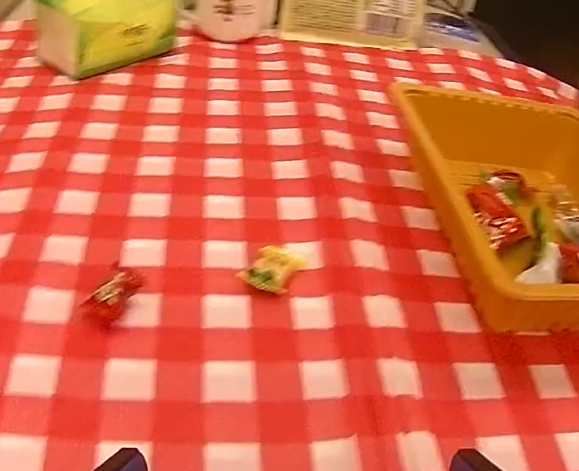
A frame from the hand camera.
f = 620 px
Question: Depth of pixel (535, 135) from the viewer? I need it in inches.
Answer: ~22.9 inches

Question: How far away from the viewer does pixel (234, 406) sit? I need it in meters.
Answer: ~0.331 meters

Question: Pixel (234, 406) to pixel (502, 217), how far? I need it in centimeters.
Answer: ~27.6 centimeters

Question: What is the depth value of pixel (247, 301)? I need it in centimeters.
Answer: ~39.7 centimeters

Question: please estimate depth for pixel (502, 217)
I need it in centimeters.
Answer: ~48.1 centimeters

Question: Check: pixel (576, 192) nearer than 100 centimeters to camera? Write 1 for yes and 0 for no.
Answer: 1

